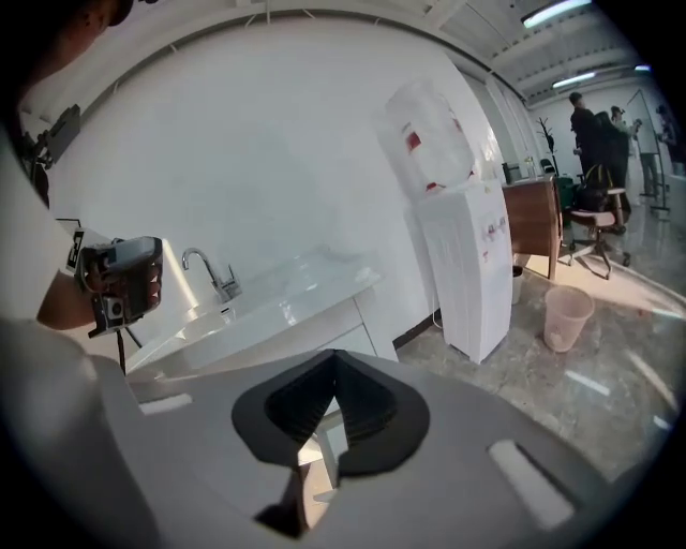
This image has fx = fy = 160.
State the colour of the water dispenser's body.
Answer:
White
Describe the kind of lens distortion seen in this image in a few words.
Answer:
Strong fisheye distortion with dark corners
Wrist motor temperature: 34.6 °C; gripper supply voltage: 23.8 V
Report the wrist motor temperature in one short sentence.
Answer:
The wrist motor temperature is 34.6 °C.
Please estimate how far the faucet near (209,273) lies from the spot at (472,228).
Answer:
104.5 cm
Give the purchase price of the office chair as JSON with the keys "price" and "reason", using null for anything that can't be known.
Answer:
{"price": null, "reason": "The price can't be told from the photo."}
